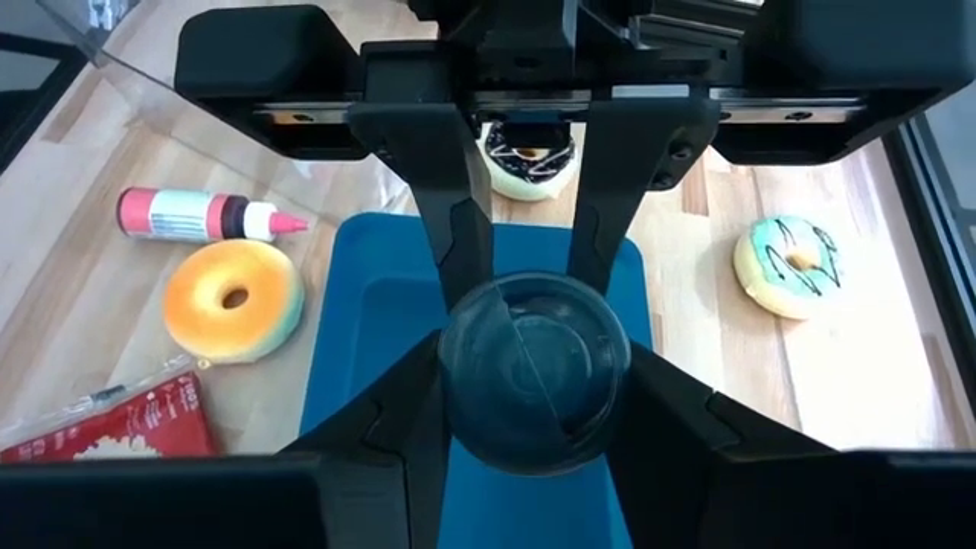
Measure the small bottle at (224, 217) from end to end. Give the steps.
True size ≈ 12.0 cm
Edge pixels: (116, 212), (305, 222)
Apparent size = sqrt((305 - 116)^2 + (222 - 212)^2) = 189 px
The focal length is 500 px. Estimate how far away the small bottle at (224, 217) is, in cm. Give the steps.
Depth = focal length * true size / apparent size = 500 * 12.0 / 189 = 31.7 cm
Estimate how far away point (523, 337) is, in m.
0.083
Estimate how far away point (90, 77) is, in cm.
41.2
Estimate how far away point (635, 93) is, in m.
0.124
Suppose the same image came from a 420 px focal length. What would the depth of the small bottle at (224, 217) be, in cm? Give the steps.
Depth = focal length * true size / apparent size = 420 * 12.0 / 189 = 26.7 cm
